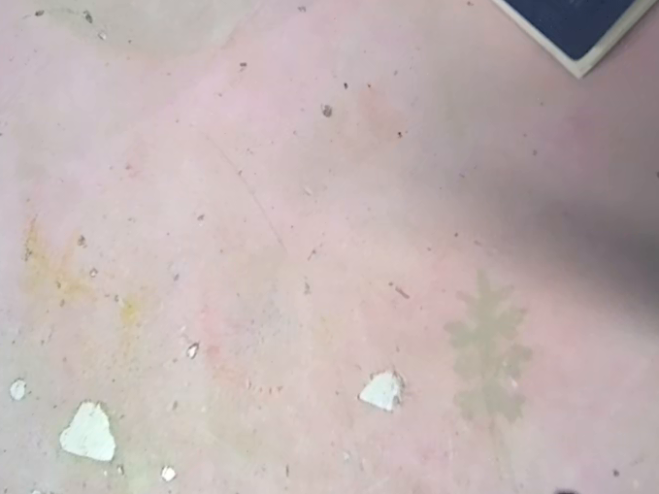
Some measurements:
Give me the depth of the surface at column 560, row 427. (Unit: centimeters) The surface at column 560, row 427 sits 17.0 cm from the camera.
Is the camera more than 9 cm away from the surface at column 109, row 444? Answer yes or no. Yes.
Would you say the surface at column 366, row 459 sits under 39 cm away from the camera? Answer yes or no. Yes.
